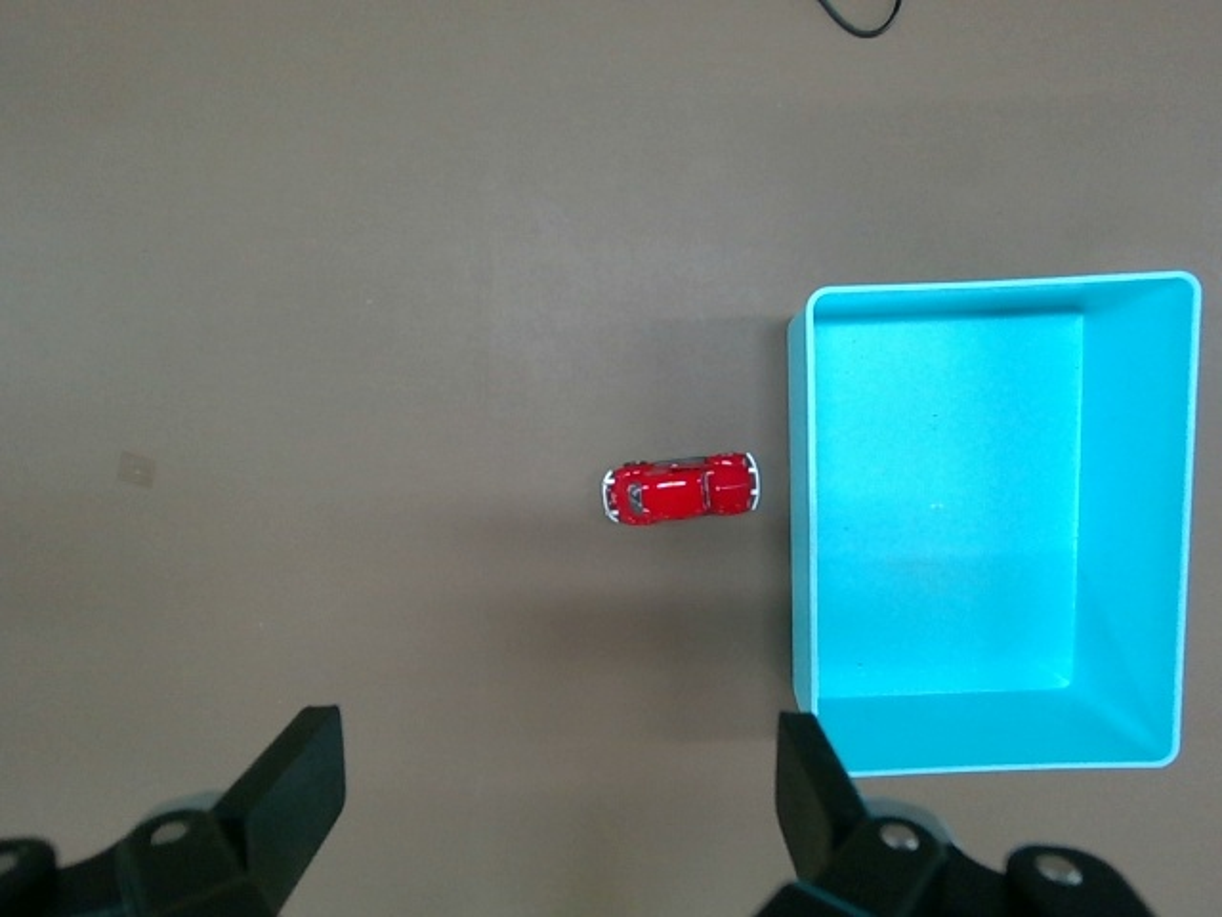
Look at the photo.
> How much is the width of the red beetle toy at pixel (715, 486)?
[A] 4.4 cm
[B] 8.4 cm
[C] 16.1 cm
A
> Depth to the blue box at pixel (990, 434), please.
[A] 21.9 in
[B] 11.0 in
A
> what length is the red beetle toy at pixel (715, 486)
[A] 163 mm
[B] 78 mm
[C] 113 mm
C
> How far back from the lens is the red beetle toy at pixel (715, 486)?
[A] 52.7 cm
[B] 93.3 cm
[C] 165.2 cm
A
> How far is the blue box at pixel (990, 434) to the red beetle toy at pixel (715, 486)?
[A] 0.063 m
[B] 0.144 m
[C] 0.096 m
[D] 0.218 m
D
